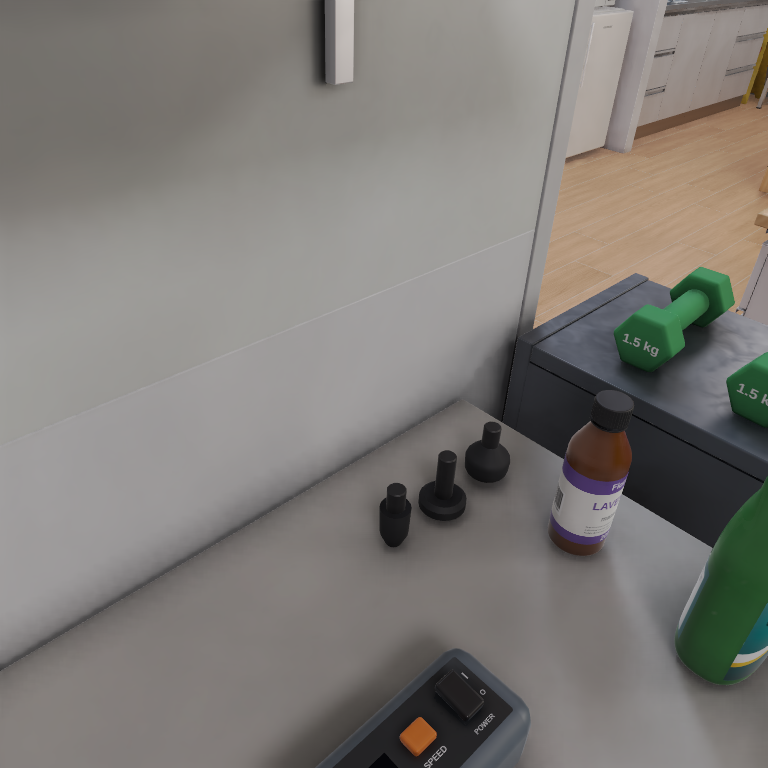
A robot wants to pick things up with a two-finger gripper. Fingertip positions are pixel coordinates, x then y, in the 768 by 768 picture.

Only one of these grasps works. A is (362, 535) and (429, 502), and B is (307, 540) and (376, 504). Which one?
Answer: A

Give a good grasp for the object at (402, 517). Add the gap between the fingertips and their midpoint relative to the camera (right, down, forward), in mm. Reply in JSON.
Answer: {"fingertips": [[366, 516], [424, 519]], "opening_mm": 47, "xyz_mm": [9, 109, 546]}

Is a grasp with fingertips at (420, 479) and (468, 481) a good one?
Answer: Yes

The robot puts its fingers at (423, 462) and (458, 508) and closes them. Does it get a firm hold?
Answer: Yes

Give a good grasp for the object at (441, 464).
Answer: [[422, 482], [465, 488]]

